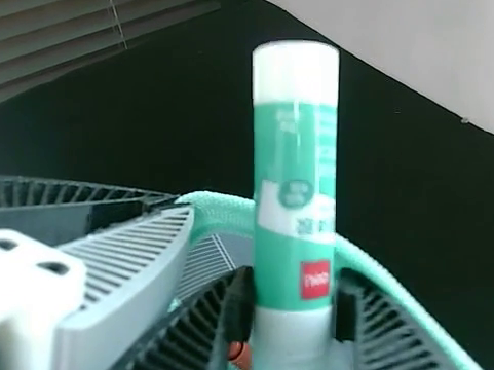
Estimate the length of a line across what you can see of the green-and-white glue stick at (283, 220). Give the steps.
True size ≈ 2.0 cm
Opposite edges: (255, 220), (334, 220)
Apparent size = 334 − 255 = 79 px
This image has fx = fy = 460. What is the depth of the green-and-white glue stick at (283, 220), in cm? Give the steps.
Distance from the camera = focal length × true size / apparent size = 460 × 2.0 / 79 = 11.6 cm
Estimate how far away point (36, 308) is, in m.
0.08
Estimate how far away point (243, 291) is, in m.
0.12
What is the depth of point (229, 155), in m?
0.49
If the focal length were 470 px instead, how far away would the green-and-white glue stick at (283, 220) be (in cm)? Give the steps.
Distance from the camera = focal length × true size / apparent size = 470 × 2.0 / 79 = 11.9 cm
